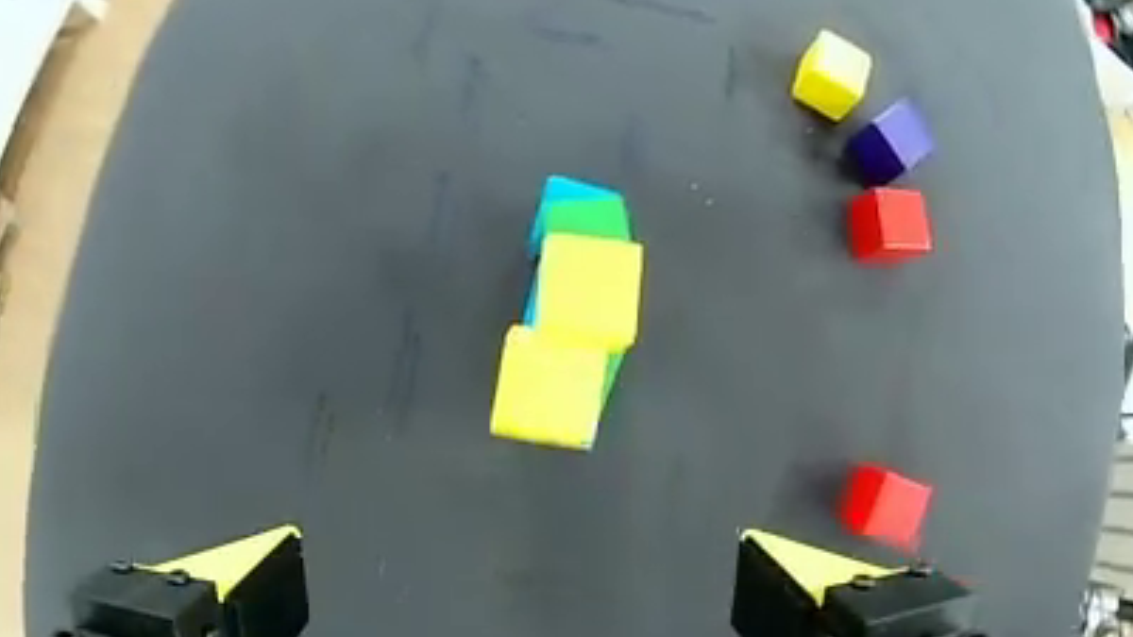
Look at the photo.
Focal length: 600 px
If this photo were mirrored top-to-bottom, would the small yellow cube near column 587, row 295 appear on the left or right of the red cube near column 882, row 505?
a. right b. left
b. left
If the red cube near column 882, row 505 were pushed sideways toward the image's nearest edge, would it go right or left?
a. left b. right
b. right
If the picture were mirrored top-to-bottom, would the small yellow cube near column 587, row 295 then sit nearer the bottom edge than the red cube near column 882, row 505?
a. yes b. no
a. yes
